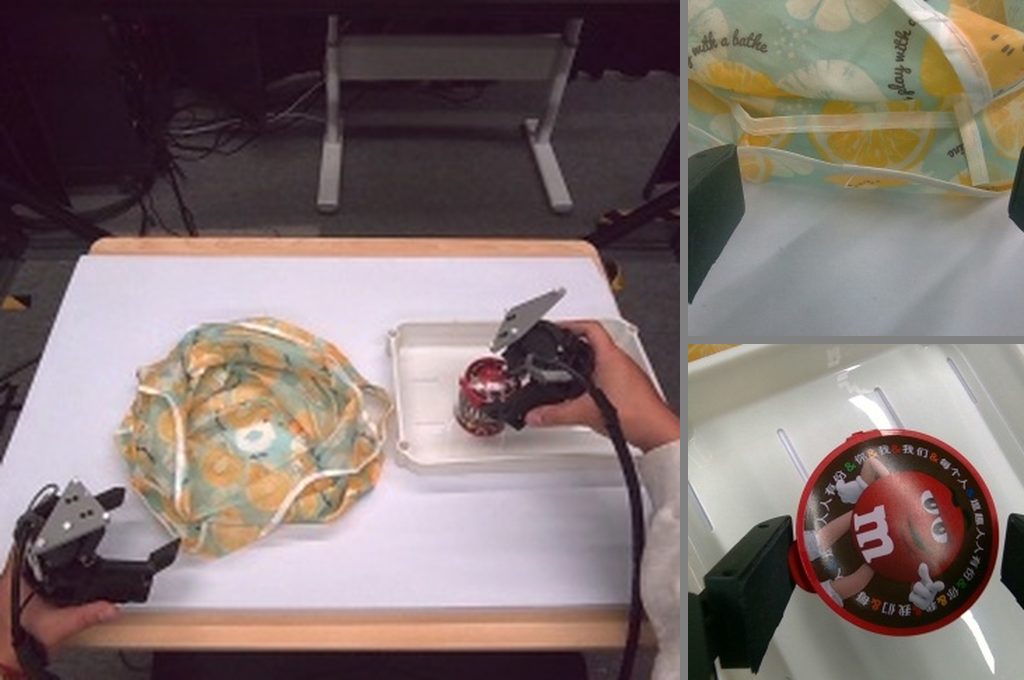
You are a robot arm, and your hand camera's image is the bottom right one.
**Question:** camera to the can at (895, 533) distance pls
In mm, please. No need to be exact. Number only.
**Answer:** 80

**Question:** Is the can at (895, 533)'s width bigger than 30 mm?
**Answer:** Yep

